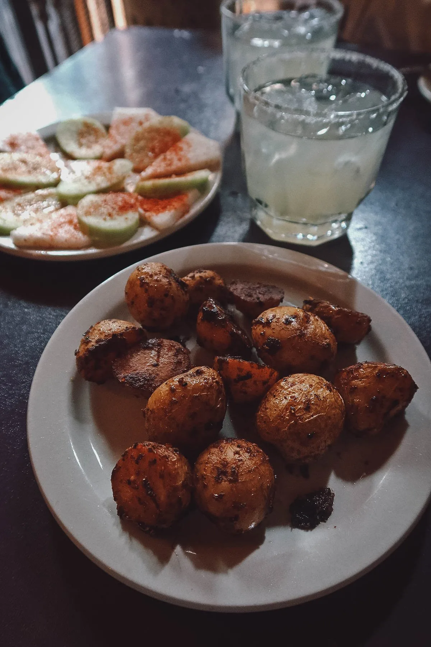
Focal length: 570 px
From the camera's viewpoint, the farther of the cucumber slice located at (92, 178) and point (83, 398) is the cucumber slice located at (92, 178).
Of point (78, 93) and the dark charred bit on plate located at (312, 508), the more distant from the viewpoint is point (78, 93).
The z-distance from the camera to the clear drinking glass located at (315, 137) is 11.1 inches.
Of the roasted baby potato located at (234, 485) and the jicama slice located at (185, 157), the one in front from the camera's view is the roasted baby potato.
Going straight from the dark charred bit on plate located at (312, 508) to the roasted baby potato located at (234, 485) covers 1.5 inches.
